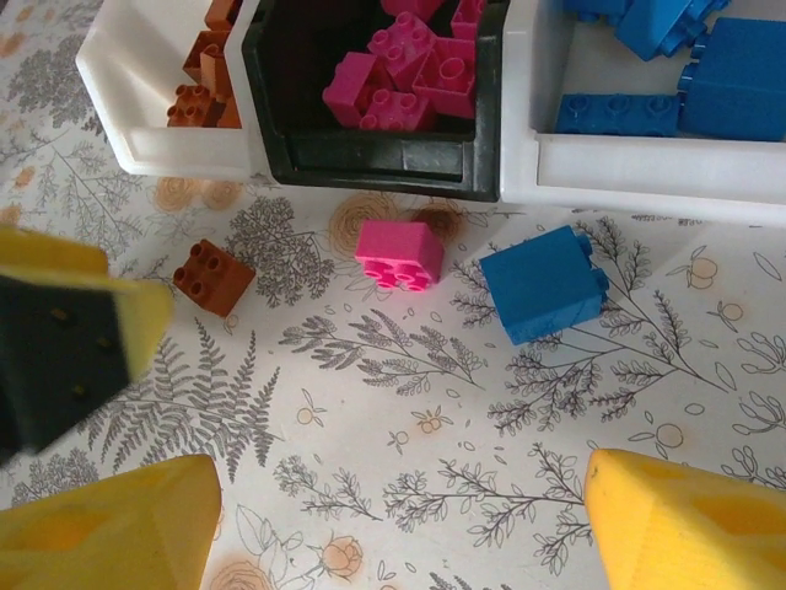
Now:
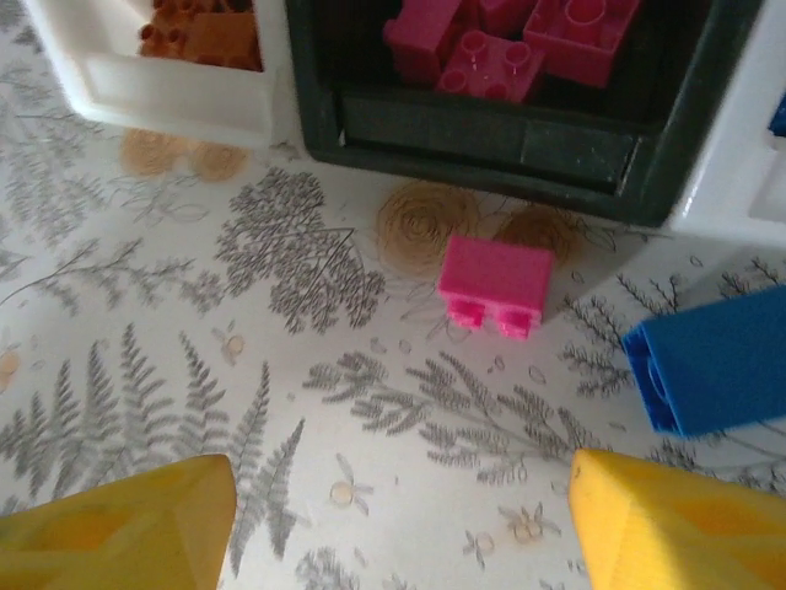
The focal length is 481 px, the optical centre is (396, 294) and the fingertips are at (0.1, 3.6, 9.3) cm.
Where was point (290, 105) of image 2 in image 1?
[259, 147]
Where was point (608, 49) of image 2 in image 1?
[464, 92]
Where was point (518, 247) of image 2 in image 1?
[404, 223]
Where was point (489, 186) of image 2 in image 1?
[389, 187]
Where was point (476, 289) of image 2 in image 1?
[377, 253]
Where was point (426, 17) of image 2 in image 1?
[347, 83]
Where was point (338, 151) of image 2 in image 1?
[293, 175]
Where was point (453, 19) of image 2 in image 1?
[366, 83]
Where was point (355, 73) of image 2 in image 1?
[303, 123]
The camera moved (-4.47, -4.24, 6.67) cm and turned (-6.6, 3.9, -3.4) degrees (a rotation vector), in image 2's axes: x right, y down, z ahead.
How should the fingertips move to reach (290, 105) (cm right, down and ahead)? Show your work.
In image 1: (259, 147)
Lens distortion: small
Without the rotation = (259, 147) rotated by (6.6, -3.9, 3.4) degrees = (227, 70)
Disparity in x = 227 - 290 = -63 px
Pixels from centre = 227 - 396 = -169 px
Depth = (focal length * move right - pixels from centre * move ahead) / disparity = (481 * (-4.47) - (-169) * 6.67) / (-63) = (-2150.07 - (-1127.23)) / (-63) = -1022.84 / (-63) = 16.2 cm
Right of the camera = (x - centre x) * depth / focal length = (290 - 396) * 16.2 / 481 = -3.6 cm
Down from the camera = (y - centre y) * depth / focal length = (105 - 294) * 16.2 / 481 = -6.4 cm
Offset = (right, down, depth) - fingertips = (-3.6, -6.4, 16.2) - (0.1, 3.6, 9.3) = (-3.7, -10.0, 6.9) cm
Between the fingers? no
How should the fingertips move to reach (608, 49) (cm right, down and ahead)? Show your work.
In image 1: (464, 92)
Lens distortion: small
Without the rotation = (464, 92) rotated by (6.6, -3.9, 3.4) degrees = (448, 29)
Disparity in x = 448 - 608 = -160 px
Pixels from centre = 448 - 396 = 52 px
Depth = (focal length * move right - pixels from centre * move ahead) / disparity = (481 * (-4.47) - 52 * 6.67) / (-160) = (-2150.07 - 346.84) / (-160) = -2496.91 / (-160) = 15.6 cm
Right of the camera = (x - centre x) * depth / focal length = (608 - 396) * 15.6 / 481 = 6.9 cm
Down from the camera = (y - centre y) * depth / focal length = (49 - 294) * 15.6 / 481 = -7.9 cm
Offset = (right, down, depth) - fingertips = (6.9, -7.9, 15.6) - (0.1, 3.6, 9.3) = (6.8, -11.5, 6.3) cm
Between the fingers? no
